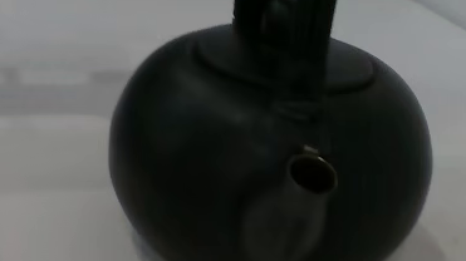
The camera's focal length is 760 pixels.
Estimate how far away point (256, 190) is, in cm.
25.7
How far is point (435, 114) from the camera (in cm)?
51.1
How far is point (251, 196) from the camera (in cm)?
25.8
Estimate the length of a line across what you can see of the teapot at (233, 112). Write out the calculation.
Actual span: about 11.7 cm
Opposite edges: (109, 152), (384, 64)
Span in the image = sqrt((384 - 109)^2 + (152 - 64)^2) = 289 px
